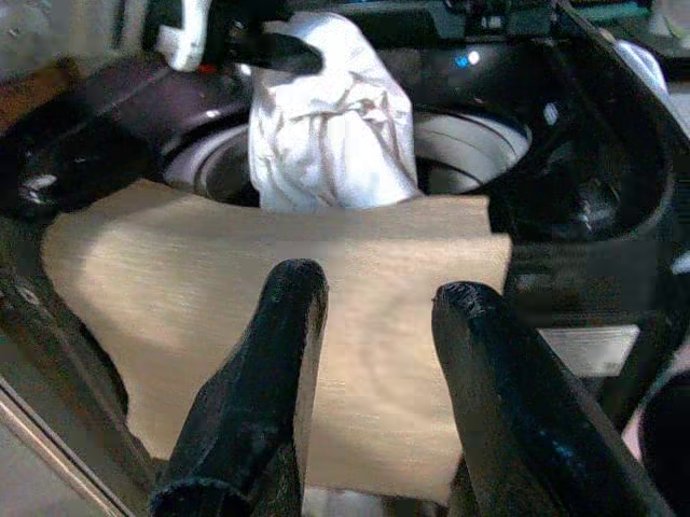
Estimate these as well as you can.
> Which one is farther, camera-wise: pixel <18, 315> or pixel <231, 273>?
pixel <18, 315>
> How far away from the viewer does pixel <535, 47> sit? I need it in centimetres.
50.6
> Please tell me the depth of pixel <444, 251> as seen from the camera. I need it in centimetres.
26.1
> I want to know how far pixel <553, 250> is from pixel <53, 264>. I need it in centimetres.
35.0
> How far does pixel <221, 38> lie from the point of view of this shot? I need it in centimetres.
29.1
